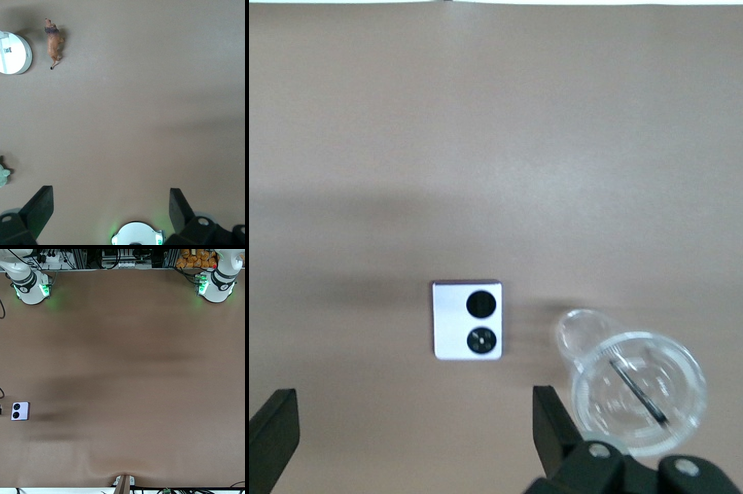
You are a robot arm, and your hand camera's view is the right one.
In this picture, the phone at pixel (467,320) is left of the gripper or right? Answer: It's right for the phone at pixel (467,320).
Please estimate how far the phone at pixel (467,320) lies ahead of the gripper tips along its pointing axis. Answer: Around 26.6 centimetres to go.
